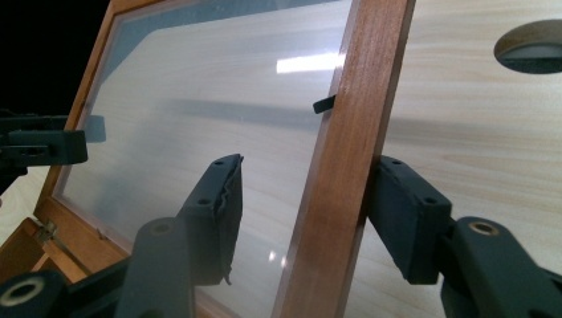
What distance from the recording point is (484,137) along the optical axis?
0.162 meters

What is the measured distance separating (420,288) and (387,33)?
0.378ft

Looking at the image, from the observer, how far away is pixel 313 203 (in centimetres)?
9.0

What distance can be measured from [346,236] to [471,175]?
0.111m

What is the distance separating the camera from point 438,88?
0.635 ft

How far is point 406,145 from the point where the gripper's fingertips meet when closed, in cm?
9.9

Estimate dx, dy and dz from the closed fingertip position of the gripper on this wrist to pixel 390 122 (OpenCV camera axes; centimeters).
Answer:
(6.5, -3.1, 8.2)

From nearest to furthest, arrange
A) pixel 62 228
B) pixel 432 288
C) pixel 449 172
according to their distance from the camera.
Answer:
pixel 432 288
pixel 449 172
pixel 62 228

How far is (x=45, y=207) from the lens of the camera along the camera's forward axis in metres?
0.233

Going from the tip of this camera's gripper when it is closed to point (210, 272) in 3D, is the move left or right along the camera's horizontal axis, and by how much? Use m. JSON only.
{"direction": "left", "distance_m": 0.027}

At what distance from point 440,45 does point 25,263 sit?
36.1 centimetres

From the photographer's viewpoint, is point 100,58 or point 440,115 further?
point 100,58

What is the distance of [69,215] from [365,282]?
21.3 cm

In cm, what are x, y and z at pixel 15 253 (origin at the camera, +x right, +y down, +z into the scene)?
(-20.4, 7.3, 22.0)

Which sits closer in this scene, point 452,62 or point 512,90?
point 512,90

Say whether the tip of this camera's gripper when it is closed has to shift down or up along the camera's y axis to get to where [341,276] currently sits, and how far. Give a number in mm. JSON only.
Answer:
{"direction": "down", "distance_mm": 26}

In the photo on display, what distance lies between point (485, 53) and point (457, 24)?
0.040 metres

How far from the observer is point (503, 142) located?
0.514 ft

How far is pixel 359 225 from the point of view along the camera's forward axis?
83mm

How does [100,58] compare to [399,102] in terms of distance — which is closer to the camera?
[399,102]

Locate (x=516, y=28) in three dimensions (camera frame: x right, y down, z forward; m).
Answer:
(0.160, -0.089, 0.194)

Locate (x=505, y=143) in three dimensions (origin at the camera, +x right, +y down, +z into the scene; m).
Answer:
(0.122, -0.008, 0.155)

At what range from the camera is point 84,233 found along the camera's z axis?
0.192 meters

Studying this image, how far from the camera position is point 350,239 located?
0.081 meters

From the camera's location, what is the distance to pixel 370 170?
0.276 feet

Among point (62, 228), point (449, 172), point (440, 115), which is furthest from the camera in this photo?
point (62, 228)

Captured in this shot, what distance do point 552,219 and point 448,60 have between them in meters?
0.122
